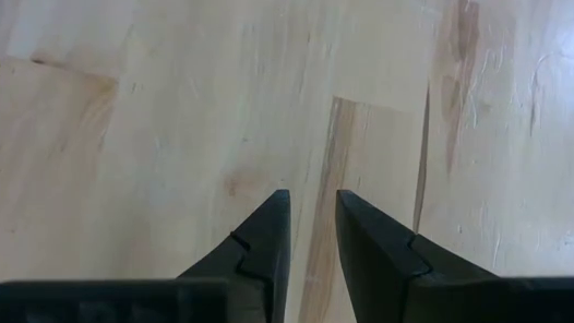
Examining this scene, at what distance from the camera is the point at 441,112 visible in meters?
0.162

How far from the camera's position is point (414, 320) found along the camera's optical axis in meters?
0.057

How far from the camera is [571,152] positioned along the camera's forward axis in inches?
6.75

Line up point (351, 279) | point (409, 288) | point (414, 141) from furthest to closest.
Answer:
point (414, 141) → point (351, 279) → point (409, 288)

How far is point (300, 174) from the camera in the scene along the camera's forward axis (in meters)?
0.147

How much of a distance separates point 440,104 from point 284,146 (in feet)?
0.249

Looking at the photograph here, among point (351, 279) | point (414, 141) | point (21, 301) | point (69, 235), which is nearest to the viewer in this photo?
point (21, 301)

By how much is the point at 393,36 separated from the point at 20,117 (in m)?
0.158

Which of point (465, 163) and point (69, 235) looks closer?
point (69, 235)

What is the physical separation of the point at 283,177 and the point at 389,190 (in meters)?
0.046

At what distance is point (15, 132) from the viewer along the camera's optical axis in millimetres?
131

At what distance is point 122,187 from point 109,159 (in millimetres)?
12

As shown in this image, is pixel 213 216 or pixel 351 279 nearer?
pixel 351 279

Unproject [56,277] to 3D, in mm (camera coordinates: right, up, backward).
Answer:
(-83, -42, -128)

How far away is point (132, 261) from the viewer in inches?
5.22

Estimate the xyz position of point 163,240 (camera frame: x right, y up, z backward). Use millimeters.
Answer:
(-47, -30, -135)

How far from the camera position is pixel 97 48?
139 mm

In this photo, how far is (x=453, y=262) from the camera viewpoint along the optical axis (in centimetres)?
6.3

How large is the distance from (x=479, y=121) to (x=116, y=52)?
16.2 centimetres

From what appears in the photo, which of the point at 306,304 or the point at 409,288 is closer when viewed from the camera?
the point at 409,288

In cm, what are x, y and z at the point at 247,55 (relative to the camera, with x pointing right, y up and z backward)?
(-1.7, 4.5, -14.9)

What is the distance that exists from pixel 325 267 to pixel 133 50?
0.117 meters

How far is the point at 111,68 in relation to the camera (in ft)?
0.456
